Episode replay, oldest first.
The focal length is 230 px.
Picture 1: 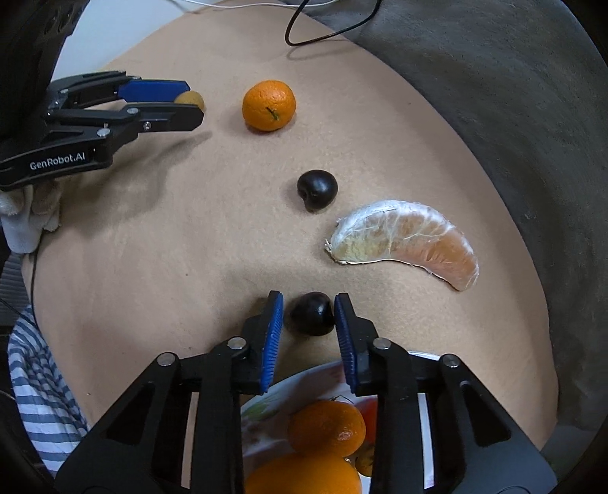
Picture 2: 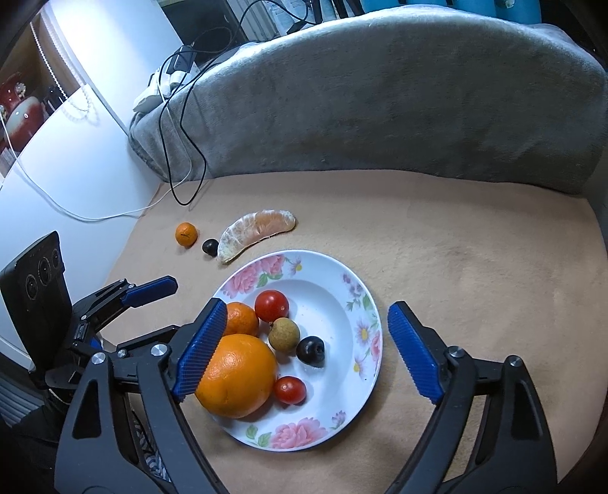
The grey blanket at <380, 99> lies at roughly 7.7 inches from the camera.
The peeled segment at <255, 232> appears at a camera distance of 11.2 inches.
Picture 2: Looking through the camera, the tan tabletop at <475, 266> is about 6.6 inches away.
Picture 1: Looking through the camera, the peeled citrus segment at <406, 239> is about 5.0 inches away.
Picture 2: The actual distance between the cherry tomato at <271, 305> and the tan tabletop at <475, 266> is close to 7.4 inches.
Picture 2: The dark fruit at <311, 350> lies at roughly 6.6 inches from the camera.
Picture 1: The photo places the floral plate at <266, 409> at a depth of 3.7 inches.
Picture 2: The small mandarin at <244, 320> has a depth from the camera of 7.6 inches.
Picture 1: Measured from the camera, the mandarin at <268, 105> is 5.0 inches away.
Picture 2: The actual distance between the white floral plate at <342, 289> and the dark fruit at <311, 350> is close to 2.2 inches.
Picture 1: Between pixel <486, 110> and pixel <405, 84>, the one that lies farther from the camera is pixel <405, 84>.
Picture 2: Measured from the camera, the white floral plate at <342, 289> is 7.3 inches away.
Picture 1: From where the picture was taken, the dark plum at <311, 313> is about 4.5 inches away.
